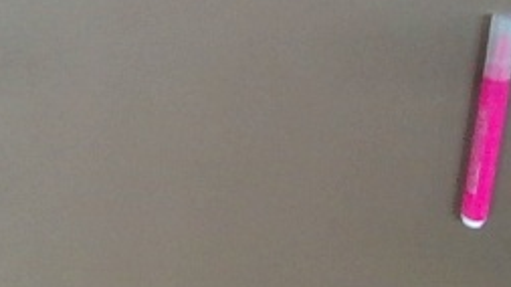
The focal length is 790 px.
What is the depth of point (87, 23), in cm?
44.9
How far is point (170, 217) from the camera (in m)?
0.500
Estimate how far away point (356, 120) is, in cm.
46.5
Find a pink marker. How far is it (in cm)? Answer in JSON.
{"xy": [501, 39], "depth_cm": 43.0}
